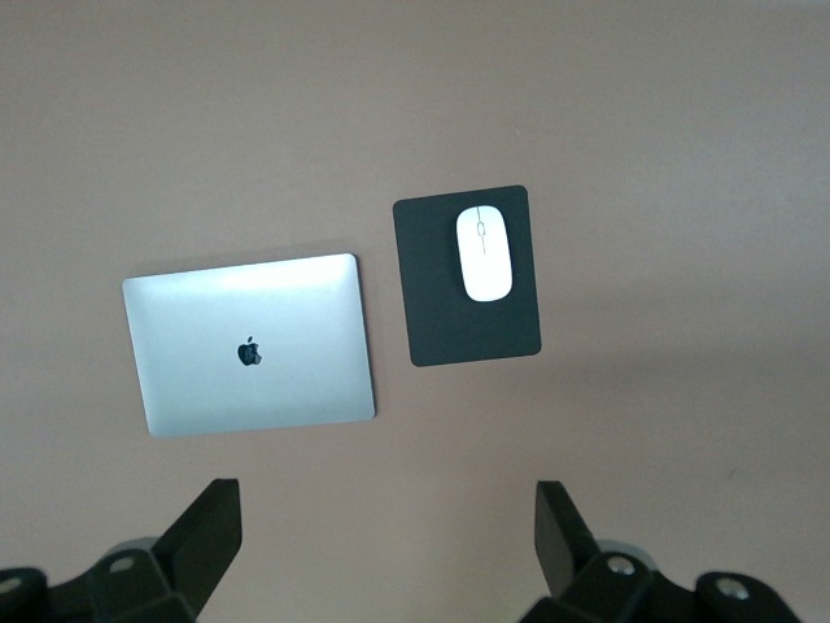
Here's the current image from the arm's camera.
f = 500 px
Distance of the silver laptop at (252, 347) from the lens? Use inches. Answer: The range from the camera to the silver laptop at (252, 347) is 25.2 in.
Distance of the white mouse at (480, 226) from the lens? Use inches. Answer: The range from the camera to the white mouse at (480, 226) is 23.3 in.
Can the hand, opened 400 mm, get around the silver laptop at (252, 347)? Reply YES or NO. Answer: YES
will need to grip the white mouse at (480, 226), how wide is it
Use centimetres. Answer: To grasp the white mouse at (480, 226), the gripper must open about 5.7 cm.
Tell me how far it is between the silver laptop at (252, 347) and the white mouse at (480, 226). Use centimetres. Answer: Measured point to point, the silver laptop at (252, 347) and the white mouse at (480, 226) are 32.3 cm apart.
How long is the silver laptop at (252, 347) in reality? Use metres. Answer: At full length, the silver laptop at (252, 347) measures close to 0.303 m.
